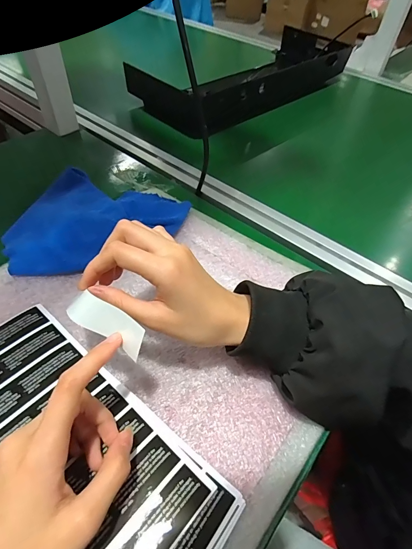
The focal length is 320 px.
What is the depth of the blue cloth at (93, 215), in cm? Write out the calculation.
Edges: (9, 273), (188, 202)
Actual span ≈ 23.5 cm
Span in pixels = sqrt((188 - 9)^2 + (273 - 202)^2) = 193 px
Distance from the camera = focal length * actual span / span in pixels = 320 * 23.5 / 193 = 39.0 cm
